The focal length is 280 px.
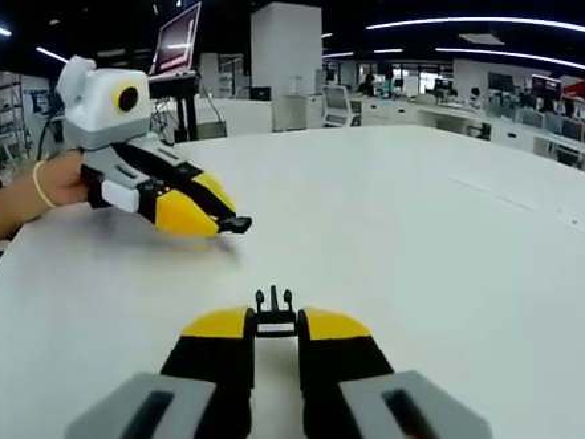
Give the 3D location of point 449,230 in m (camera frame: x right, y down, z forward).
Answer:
(0.152, 0.014, 0.241)

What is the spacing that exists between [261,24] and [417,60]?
3.38 m

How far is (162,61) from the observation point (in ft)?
2.88

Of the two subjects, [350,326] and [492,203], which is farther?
[492,203]

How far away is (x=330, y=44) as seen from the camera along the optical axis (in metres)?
5.08

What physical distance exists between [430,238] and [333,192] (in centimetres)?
13.3

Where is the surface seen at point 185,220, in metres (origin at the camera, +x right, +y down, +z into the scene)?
(-0.079, 0.002, 0.196)

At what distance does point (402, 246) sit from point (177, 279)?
177mm

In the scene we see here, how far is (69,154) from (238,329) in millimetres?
228

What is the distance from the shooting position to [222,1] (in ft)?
12.60

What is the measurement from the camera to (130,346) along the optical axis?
12.4 cm

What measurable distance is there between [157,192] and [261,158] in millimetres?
298

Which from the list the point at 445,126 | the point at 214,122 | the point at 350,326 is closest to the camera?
the point at 350,326

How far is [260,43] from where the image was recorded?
14.546ft

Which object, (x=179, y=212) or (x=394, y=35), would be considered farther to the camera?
(x=394, y=35)

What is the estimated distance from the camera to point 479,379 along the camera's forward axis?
0.10 meters

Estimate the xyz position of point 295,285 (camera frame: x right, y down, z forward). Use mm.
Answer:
(2, 44, 181)

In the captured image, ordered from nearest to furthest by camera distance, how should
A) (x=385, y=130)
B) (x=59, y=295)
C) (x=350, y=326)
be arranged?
(x=350, y=326), (x=59, y=295), (x=385, y=130)

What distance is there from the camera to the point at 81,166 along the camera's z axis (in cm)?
18.2

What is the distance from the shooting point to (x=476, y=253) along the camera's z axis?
20.3cm

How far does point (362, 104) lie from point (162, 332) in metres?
3.51

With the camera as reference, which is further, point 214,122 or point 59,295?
point 214,122

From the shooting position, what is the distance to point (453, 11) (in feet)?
10.10
